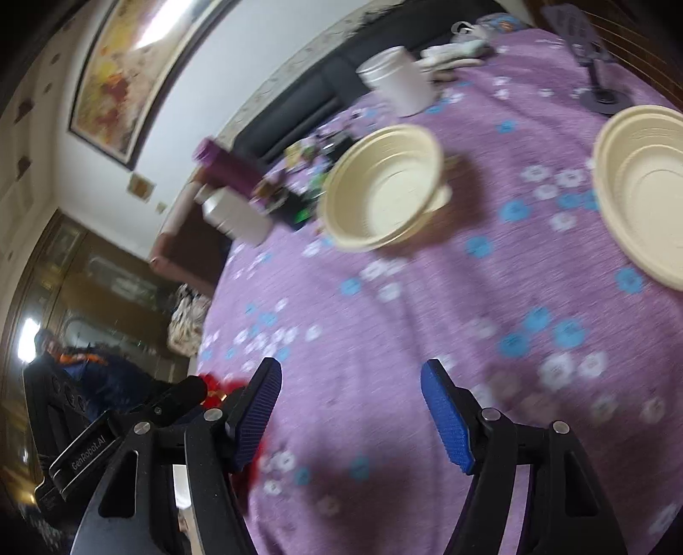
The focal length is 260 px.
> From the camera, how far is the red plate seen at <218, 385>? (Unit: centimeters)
About 29.5 cm
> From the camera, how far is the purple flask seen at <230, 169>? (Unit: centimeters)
About 48.6 cm
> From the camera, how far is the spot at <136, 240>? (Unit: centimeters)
About 242.1 cm
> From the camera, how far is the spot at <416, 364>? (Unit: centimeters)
About 19.4 cm
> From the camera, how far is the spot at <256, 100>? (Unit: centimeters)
About 129.2 cm
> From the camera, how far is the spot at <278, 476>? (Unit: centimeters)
About 22.5 cm
